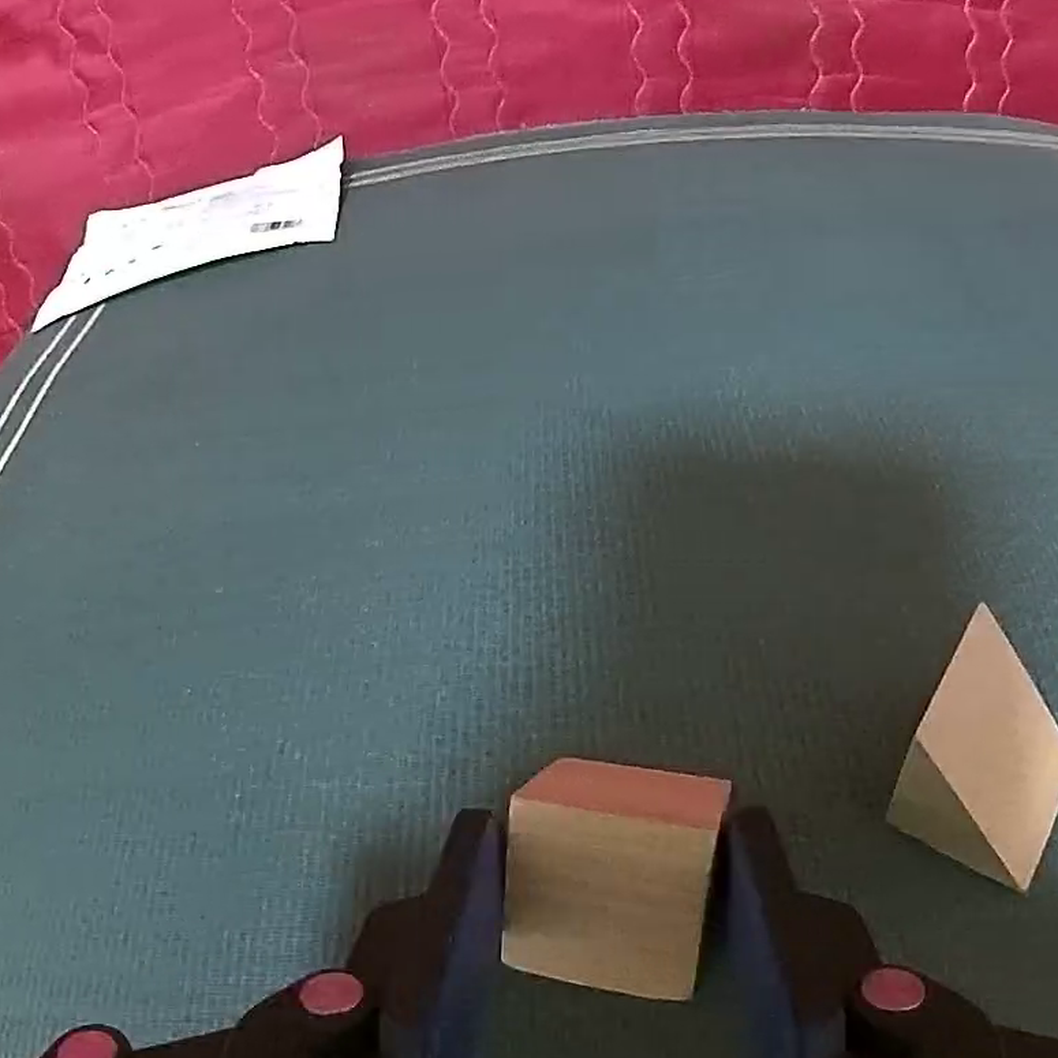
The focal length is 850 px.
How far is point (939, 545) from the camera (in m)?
0.176
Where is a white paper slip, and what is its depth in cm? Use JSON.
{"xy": [284, 204], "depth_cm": 32.4}
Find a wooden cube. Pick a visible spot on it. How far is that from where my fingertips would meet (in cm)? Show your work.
Where the fingertips would meet: at (622, 835), depth ≈ 13.1 cm
Wooden cube: at (610, 851), depth ≈ 11.6 cm
Ahead = object depth - fingertip depth = 11.6 - 13.1 = -1.5 cm
Right of the fingertips ≈ -0.2 cm
Down from the fingertips ≈ -0.2 cm
Distance = √(ahead² + right² + down²) = √((-1.5)² + (-0.2)² + (-0.2)²) = 1.5 cm
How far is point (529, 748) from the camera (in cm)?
15.0
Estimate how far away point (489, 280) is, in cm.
26.5
